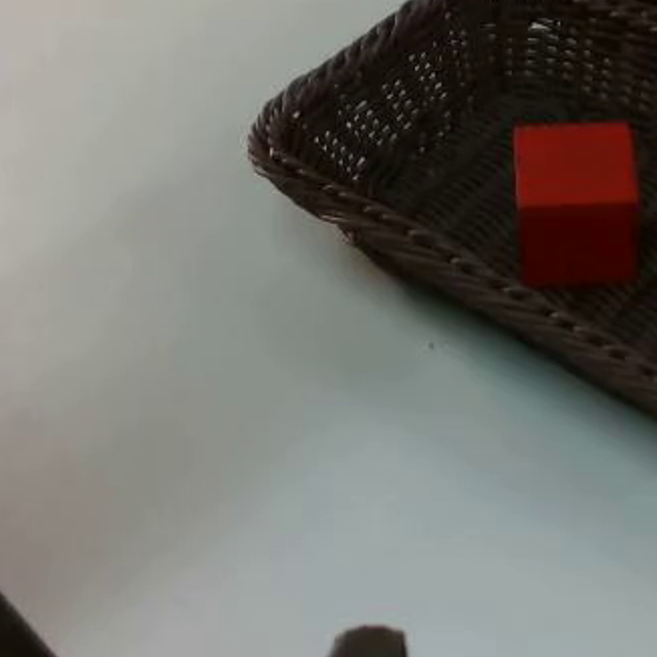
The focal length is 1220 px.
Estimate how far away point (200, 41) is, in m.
0.699
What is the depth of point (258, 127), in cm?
54.2
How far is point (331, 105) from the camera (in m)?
0.564
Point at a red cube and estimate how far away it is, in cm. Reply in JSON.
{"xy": [577, 180], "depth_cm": 50.2}
